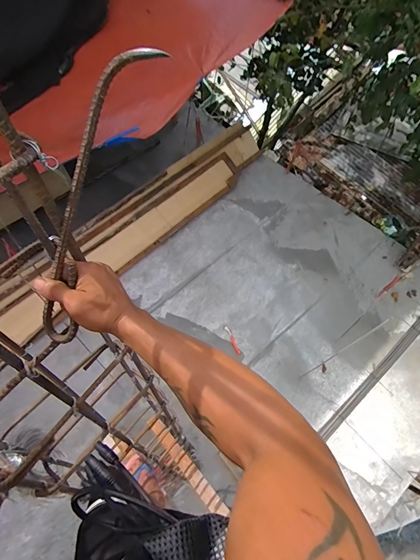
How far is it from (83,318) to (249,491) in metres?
0.242

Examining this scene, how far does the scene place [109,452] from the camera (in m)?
0.339

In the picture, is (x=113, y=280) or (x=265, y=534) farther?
(x=113, y=280)

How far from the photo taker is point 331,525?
0.177m

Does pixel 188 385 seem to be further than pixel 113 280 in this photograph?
No

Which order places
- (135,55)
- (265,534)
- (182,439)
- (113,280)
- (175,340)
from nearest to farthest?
(265,534)
(135,55)
(175,340)
(113,280)
(182,439)

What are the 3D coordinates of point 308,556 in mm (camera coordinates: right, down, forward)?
(49, 136, 159)

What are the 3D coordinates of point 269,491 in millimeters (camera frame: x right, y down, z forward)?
(37, 131, 201)

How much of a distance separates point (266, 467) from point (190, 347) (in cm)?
14.0

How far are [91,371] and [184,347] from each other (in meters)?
1.907

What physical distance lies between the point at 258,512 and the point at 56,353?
1738 millimetres

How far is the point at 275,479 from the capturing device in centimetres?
20.9

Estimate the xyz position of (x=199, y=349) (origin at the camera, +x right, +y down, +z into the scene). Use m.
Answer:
(-0.010, 0.071, 0.332)

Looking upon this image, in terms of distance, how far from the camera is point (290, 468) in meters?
0.217

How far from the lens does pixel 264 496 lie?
199 mm

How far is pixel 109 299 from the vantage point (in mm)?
369

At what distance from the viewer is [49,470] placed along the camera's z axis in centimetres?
80.2

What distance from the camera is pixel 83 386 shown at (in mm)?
2037

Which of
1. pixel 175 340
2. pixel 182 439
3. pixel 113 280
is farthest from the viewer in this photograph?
pixel 182 439

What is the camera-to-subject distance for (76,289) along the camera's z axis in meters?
0.359

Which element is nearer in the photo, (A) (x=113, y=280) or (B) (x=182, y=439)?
(A) (x=113, y=280)

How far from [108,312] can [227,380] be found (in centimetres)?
15.7

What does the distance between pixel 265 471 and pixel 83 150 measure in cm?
31.6
